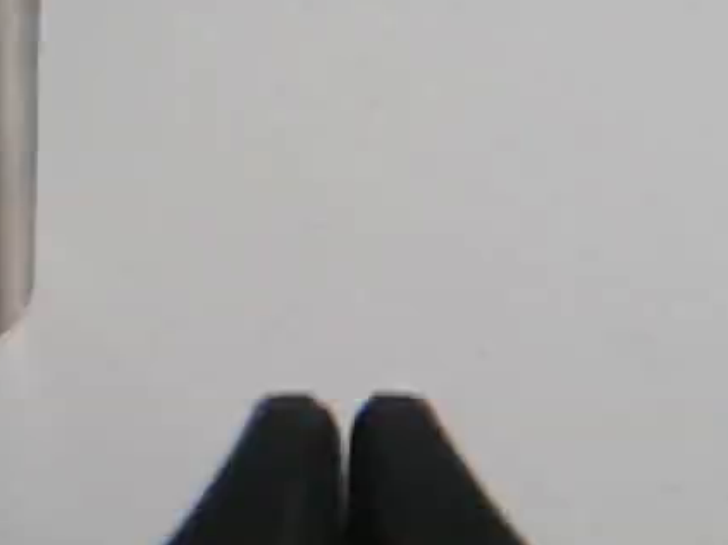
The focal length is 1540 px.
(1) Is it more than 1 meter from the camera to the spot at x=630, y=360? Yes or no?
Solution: no
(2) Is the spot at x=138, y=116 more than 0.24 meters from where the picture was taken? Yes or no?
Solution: yes
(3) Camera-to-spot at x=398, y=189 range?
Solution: 0.460 meters
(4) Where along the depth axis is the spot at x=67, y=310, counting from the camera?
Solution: 0.401 meters
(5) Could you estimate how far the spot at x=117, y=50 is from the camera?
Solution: 0.510 meters
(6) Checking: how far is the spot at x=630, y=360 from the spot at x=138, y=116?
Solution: 0.173 meters
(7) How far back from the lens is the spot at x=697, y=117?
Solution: 0.509 meters
